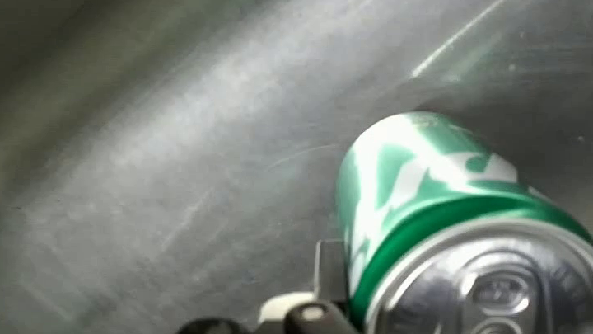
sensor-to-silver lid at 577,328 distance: 12.2 cm
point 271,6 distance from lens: 21.7 cm
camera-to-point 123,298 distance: 26.0 cm
